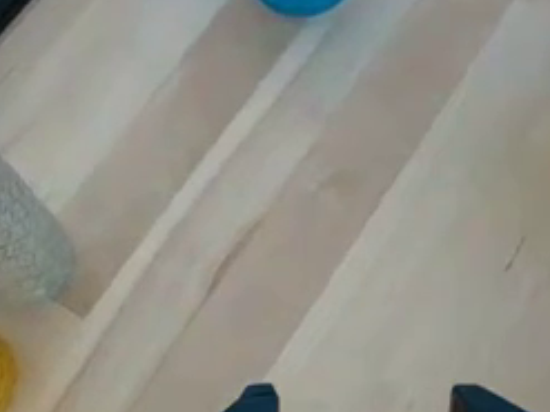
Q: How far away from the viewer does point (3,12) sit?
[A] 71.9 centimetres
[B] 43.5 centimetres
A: B
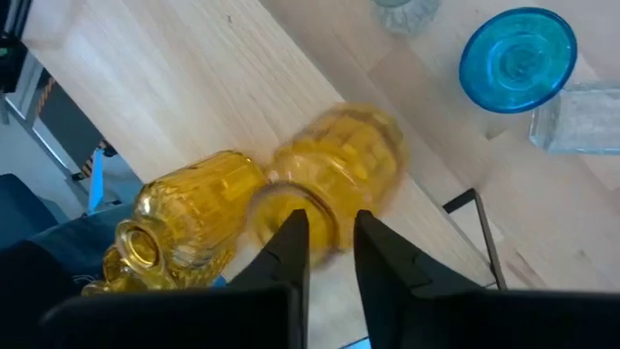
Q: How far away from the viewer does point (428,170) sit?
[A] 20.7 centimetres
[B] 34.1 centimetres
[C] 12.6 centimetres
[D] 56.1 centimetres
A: B
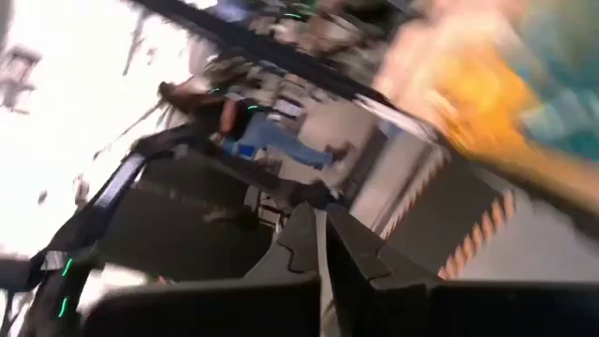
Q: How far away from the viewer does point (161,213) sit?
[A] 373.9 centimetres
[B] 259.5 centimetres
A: B
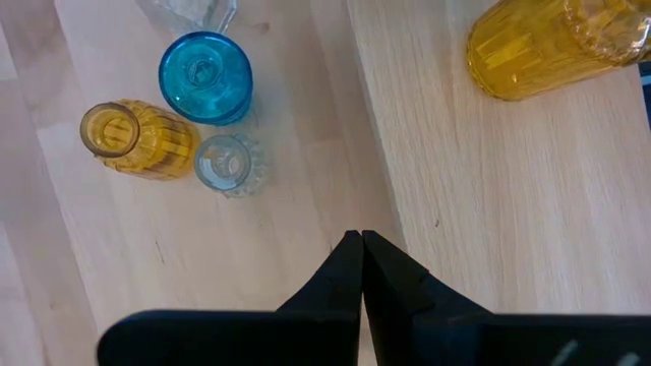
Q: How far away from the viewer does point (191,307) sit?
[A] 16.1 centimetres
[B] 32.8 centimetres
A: B
